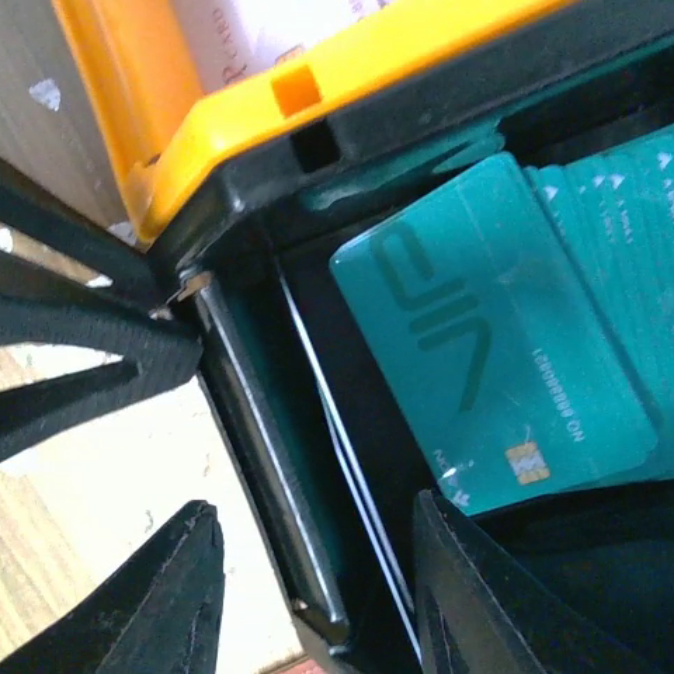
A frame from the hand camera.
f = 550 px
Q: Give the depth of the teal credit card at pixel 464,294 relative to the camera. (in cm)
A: It's about 14.6cm away.
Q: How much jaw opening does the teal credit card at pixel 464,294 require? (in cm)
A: The teal credit card at pixel 464,294: about 5.6cm.
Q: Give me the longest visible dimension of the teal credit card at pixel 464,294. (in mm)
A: It's 87mm long.
